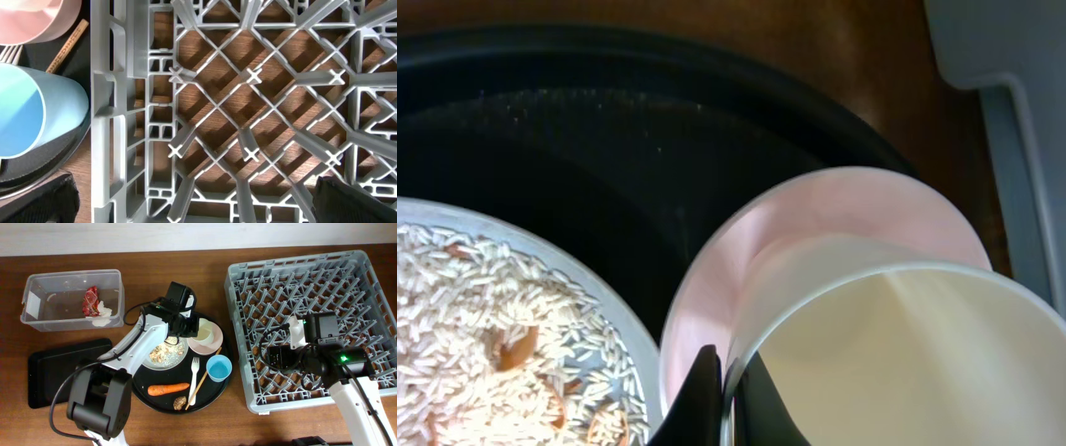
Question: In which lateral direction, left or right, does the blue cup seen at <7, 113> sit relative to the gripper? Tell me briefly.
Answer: The answer is left.

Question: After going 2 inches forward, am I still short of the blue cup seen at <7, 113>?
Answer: Yes.

